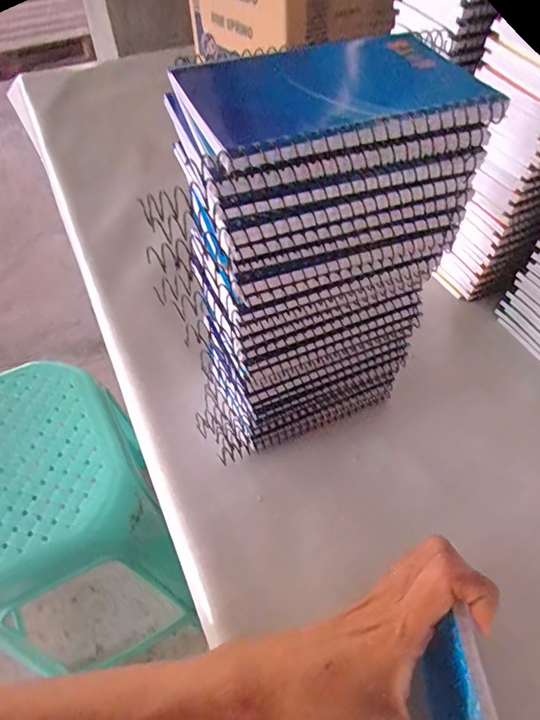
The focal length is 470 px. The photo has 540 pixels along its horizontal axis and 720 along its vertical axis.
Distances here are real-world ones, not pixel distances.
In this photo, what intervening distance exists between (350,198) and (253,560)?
0.789ft

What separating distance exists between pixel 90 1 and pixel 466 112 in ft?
3.453

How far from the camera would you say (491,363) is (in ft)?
1.430

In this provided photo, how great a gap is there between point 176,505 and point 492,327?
13.27 inches

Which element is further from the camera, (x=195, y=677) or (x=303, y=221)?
(x=195, y=677)

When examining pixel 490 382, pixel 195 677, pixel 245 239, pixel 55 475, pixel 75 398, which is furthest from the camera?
pixel 75 398

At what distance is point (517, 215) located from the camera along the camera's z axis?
39.5 centimetres

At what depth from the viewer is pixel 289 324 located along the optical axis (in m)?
0.276

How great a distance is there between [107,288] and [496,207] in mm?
362

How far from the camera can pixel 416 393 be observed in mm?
402

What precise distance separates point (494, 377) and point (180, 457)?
0.286 metres

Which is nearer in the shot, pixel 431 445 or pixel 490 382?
pixel 431 445

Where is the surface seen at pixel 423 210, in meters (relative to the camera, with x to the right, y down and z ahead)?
(0.078, -0.076, 0.240)

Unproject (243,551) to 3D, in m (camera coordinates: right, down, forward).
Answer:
(-0.019, 0.132, 0.326)

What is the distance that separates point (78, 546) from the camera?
0.569 m

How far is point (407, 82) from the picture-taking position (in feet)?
0.723

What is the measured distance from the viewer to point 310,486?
0.353m

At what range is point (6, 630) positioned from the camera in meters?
0.586

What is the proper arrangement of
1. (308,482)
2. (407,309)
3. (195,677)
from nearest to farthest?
(195,677)
(407,309)
(308,482)

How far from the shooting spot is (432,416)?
0.393 m

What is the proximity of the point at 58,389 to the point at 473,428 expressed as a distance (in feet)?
1.821

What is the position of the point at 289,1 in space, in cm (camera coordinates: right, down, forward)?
(2.2, -38.9, 51.2)
